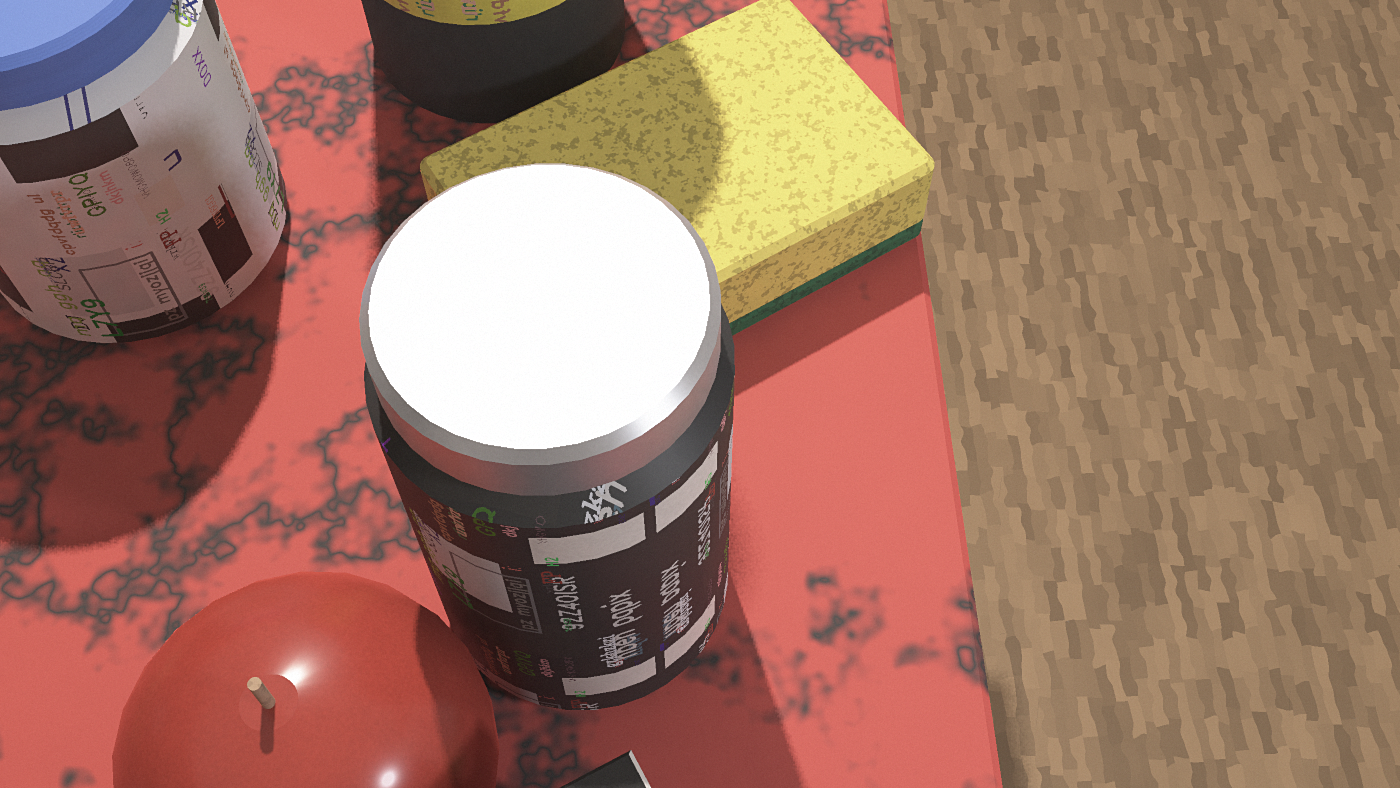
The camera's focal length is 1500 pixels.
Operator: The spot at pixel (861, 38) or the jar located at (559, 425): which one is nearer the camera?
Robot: the jar located at (559, 425)
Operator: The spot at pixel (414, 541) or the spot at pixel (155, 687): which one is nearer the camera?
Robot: the spot at pixel (155, 687)
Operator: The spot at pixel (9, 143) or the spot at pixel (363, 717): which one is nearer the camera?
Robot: the spot at pixel (363, 717)
